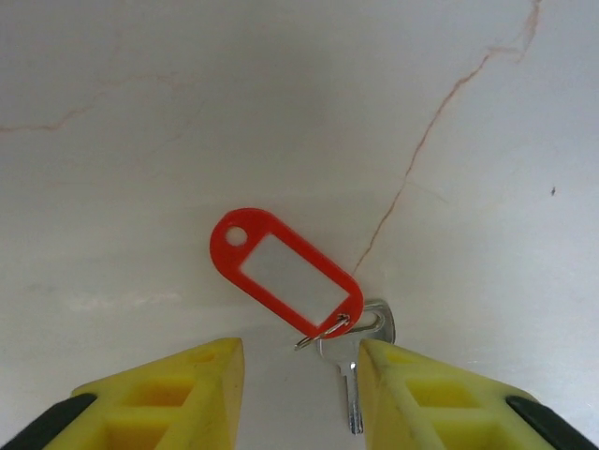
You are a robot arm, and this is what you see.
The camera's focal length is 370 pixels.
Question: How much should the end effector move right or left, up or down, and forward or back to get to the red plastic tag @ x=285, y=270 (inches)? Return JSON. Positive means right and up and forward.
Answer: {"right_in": -0.2, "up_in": 0.5, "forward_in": 0.8}

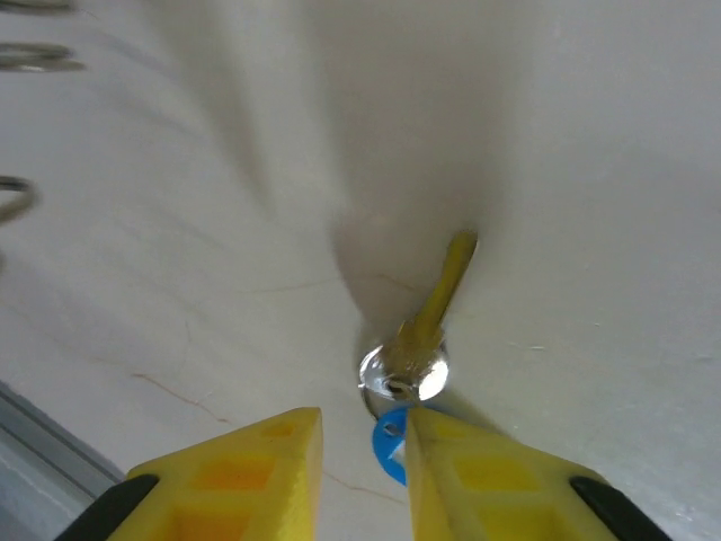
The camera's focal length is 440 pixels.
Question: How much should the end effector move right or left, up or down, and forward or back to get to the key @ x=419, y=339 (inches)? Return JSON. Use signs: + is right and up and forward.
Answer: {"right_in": 0.4, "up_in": 0.8, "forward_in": 0.2}

